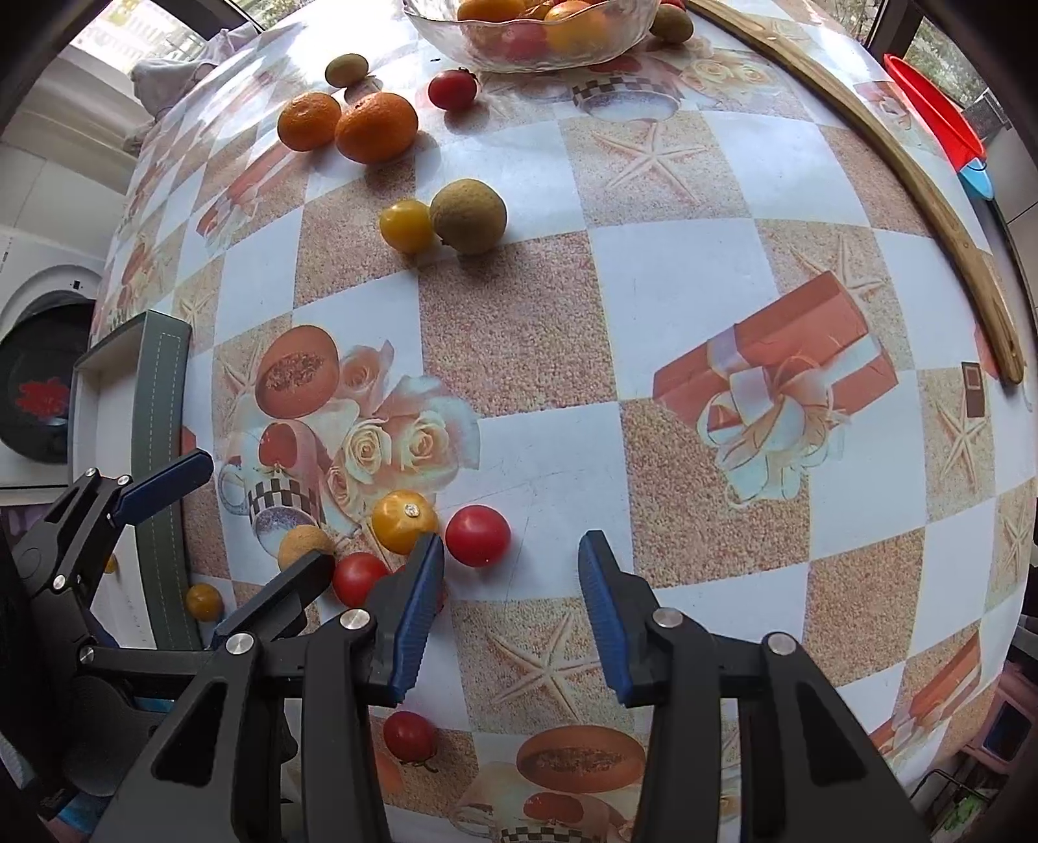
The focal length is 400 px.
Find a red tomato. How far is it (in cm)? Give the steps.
Pixel: (477, 537)
Endpoints: (449, 522), (506, 550)
Size in pixels = sqrt((506 - 449)**2 + (550 - 522)**2) = 64 px
True size ~ 2.0 cm
Depth = focal length * true size / size in pixels = 400 * 2.0 / 64 = 12.5 cm
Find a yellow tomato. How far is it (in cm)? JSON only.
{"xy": [401, 516], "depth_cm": 12.4}
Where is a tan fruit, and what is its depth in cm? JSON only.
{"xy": [466, 212], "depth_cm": 11.6}
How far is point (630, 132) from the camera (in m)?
0.12
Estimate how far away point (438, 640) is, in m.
0.14
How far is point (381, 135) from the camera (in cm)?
12.7
